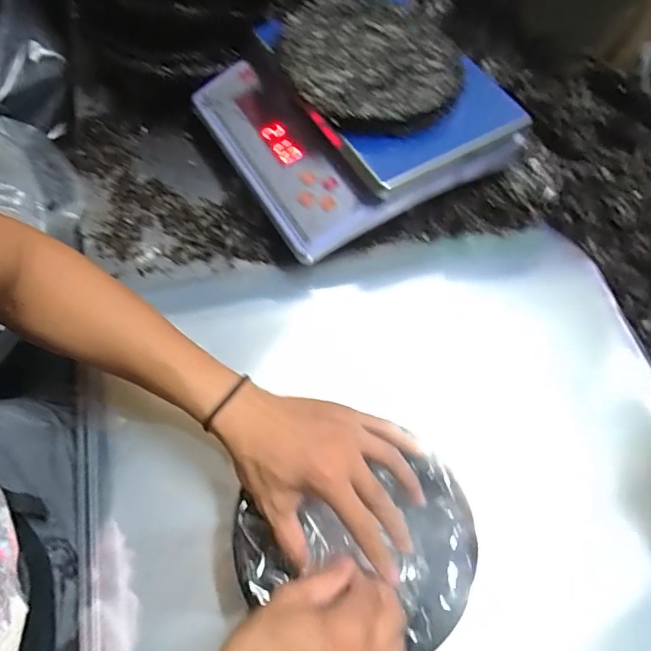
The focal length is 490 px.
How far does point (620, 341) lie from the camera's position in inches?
20.58

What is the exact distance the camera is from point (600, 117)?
0.611m

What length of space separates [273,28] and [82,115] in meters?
0.293

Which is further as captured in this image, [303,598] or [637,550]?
[637,550]

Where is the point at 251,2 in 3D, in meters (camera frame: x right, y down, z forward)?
(-0.085, -0.371, 0.559)

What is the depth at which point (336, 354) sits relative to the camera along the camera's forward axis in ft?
1.875

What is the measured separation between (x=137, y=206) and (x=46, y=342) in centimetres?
26.0

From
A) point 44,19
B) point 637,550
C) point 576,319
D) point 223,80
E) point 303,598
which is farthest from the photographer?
point 44,19

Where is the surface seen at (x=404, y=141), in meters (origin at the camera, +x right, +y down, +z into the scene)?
(0.084, -0.195, 0.515)

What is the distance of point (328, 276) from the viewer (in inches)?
22.27

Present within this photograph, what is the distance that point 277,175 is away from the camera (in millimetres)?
554

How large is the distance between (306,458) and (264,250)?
0.289 m

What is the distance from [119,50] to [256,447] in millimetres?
534

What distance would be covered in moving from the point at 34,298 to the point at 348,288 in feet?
1.044

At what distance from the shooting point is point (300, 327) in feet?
1.851

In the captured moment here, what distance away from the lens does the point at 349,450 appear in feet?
1.179

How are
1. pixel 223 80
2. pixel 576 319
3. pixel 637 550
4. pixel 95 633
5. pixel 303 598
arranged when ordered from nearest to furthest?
1. pixel 303 598
2. pixel 95 633
3. pixel 637 550
4. pixel 576 319
5. pixel 223 80

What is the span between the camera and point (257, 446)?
35.8cm

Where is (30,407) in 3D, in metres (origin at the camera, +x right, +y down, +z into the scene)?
(-0.305, 0.085, 0.503)

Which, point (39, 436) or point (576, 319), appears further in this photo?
point (576, 319)

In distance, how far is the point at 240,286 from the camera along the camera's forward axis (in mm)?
556

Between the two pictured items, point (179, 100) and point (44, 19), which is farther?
point (44, 19)

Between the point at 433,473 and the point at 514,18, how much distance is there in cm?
69.9
